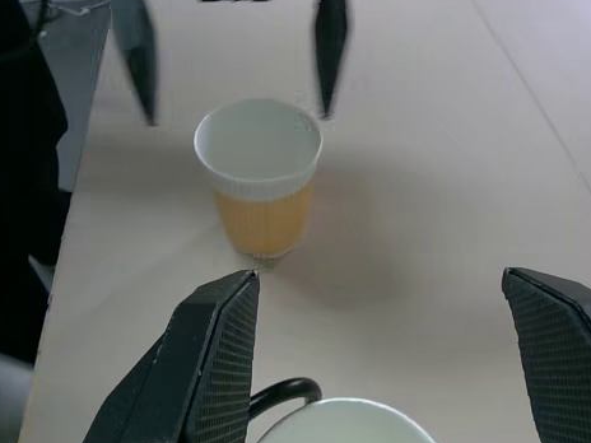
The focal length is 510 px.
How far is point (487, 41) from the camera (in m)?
0.51
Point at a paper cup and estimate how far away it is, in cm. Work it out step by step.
Pixel: (256, 147)
Edge pixels: (242, 101), (295, 244)
Size in the image = sqrt((295 - 242)^2 + (244 - 101)^2) = 153 px
Real size: about 9.4 cm
Distance from the camera = focal length * real size / size in the image = 510 * 9.4 / 153 = 31.3 cm
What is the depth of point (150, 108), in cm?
21.5
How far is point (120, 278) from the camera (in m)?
0.32
